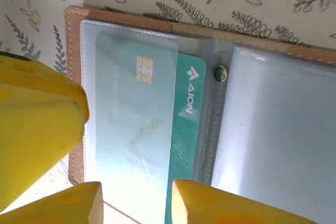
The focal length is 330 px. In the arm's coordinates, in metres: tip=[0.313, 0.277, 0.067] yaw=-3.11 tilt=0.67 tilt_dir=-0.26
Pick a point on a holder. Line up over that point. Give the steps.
Holder: at (308, 130)
Where the gripper would land: (205, 139)
Offset right in the picture ≈ 0.033 m
Offset up in the picture ≈ 0.009 m
Picture right, in the arm's axes = (cos(yaw), sin(yaw)) = (cos(-3.11), sin(-3.11)) = (-1.000, -0.032)
Picture up, in the arm's axes = (-sin(yaw), cos(yaw)) = (0.032, -1.000)
Move = offset right × picture right + offset up × picture up = 0.033 × (-1.000, -0.032) + 0.009 × (0.032, -1.000) = (-0.033, -0.010) m
New position = tip + move = (0.313, 0.277) + (-0.033, -0.010) = (0.280, 0.267) m
Distance to move = √((-0.033)² + (-0.010)²) = 0.034 m
Lined up already (within 0.02 m)? 0.034 ≥ 0.02, so no
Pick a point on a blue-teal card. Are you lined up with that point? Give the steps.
Blue-teal card: at (143, 114)
Where the gripper would land: (205, 139)
Offset right in the picture ≈ -0.028 m
Offset up in the picture ≈ 0.005 m
Picture right, in the arm's axes = (cos(yaw), sin(yaw)) = (cos(-3.11), sin(-3.11)) = (-1.000, -0.032)
Picture up, in the arm's axes = (-sin(yaw), cos(yaw)) = (0.032, -1.000)
Move = offset right × picture right + offset up × picture up = -0.028 × (-1.000, -0.032) + 0.005 × (0.032, -1.000) = (0.028, -0.004) m
New position = tip + move = (0.313, 0.277) + (0.028, -0.004) = (0.341, 0.273) m
Distance to move = √(0.028² + (-0.004)²) = 0.028 m
Lined up (within 0.02 m)? 0.028 ≥ 0.02, so no
